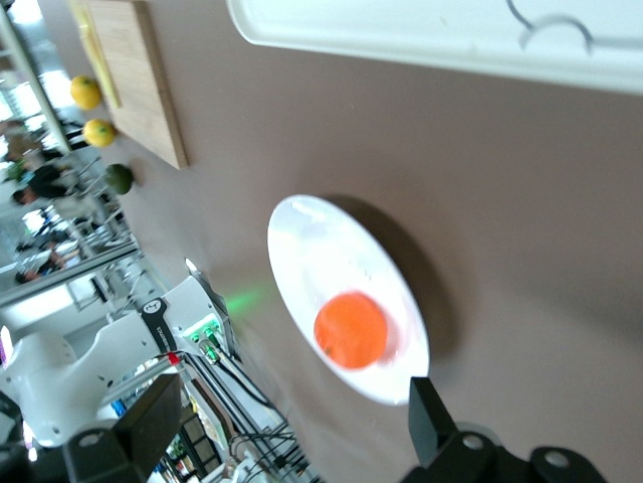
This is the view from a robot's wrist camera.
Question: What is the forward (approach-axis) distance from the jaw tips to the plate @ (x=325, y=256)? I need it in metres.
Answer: 0.246 m.

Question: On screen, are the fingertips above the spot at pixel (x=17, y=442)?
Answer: Yes.

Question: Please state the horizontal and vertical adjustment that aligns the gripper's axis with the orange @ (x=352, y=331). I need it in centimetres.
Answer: Right 3.8 cm, down 4.3 cm.

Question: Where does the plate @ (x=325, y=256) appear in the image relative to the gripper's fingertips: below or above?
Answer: Above.

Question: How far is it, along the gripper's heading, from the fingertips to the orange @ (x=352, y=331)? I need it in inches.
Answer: 7.4 in.

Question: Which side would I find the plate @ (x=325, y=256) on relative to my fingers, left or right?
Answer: Right.

